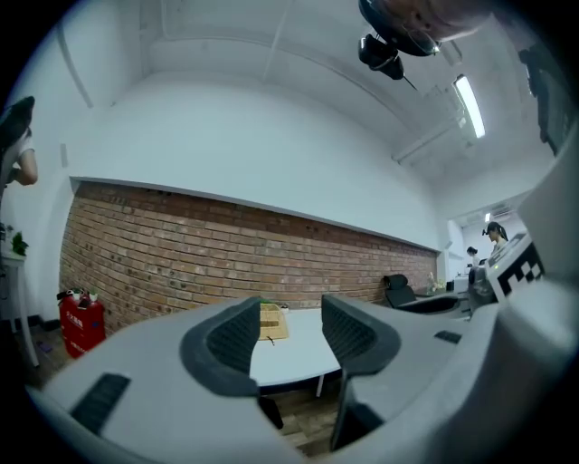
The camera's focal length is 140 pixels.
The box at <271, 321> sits 54 cm from the camera.
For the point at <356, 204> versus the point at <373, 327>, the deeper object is the point at <356, 204>.
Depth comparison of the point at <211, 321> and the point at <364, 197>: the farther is the point at <364, 197>.
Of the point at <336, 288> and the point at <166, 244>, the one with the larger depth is the point at <336, 288>.
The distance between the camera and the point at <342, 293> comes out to 106 cm.
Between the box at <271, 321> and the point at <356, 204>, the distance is 110 cm.
